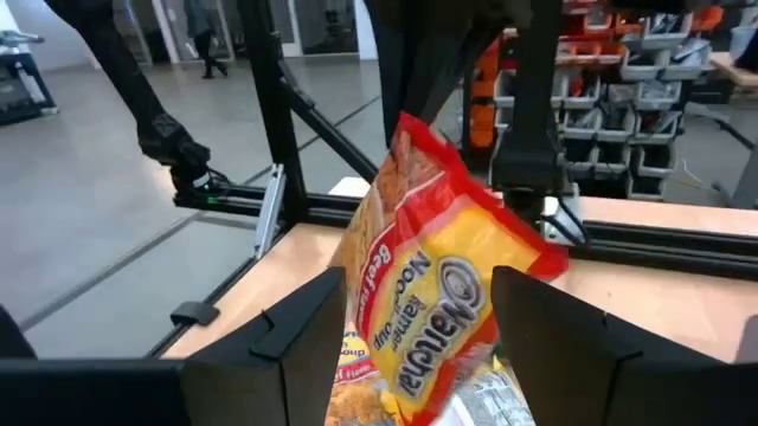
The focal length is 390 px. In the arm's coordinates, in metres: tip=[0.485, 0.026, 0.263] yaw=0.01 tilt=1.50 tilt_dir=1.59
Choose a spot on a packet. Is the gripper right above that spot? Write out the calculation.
Packet: pixel (432, 232)
Where the gripper would land: below the image
Error right in the image ≈ 0.009 m
Error up in the image ≈ 0.040 m
Image right, in the arm's axes = (cos(yaw), sin(yaw)) = (cos(0.01), sin(0.01)) = (1.000, 0.010)
Image up, in the arm's axes = (-sin(yaw), cos(yaw)) = (-0.010, 1.000)
Move = error right × image right + error up × image up = 0.009 × (1.000, 0.010) + 0.040 × (-0.010, 1.000) = (0.009, 0.040) m
Goal = tip + move = (0.485, 0.026) + (0.009, 0.040) = (0.494, 0.066) m
Distance to move = √(0.009² + 0.040²) = 0.041 m
Lined up (within 0.02 m)? 0.041 ≥ 0.02, so no
